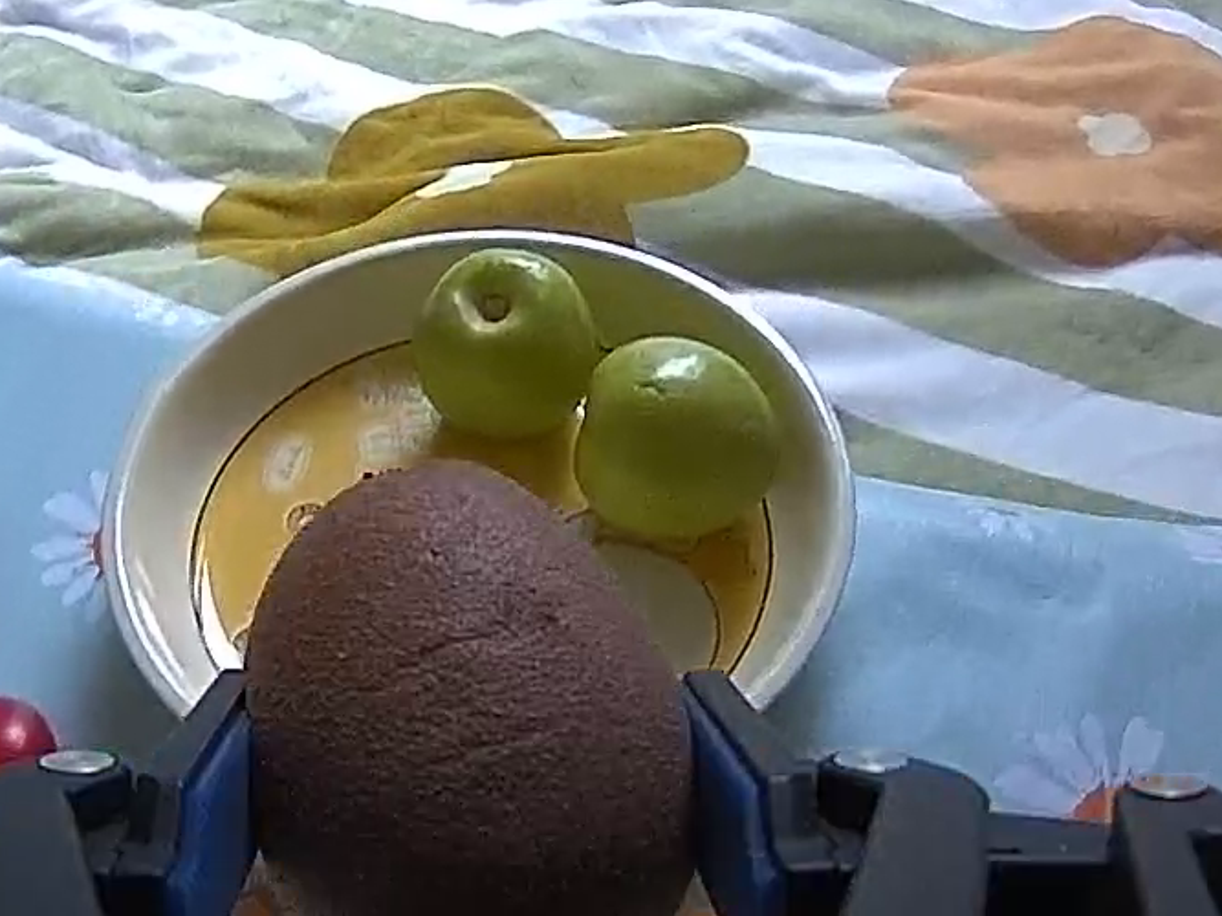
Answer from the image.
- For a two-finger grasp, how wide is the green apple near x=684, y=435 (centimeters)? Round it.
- The green apple near x=684, y=435: about 5 cm.
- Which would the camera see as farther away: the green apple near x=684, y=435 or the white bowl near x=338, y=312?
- The more distant is the white bowl.
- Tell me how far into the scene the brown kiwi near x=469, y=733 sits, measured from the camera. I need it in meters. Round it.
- Somewhere near 0.11 m.
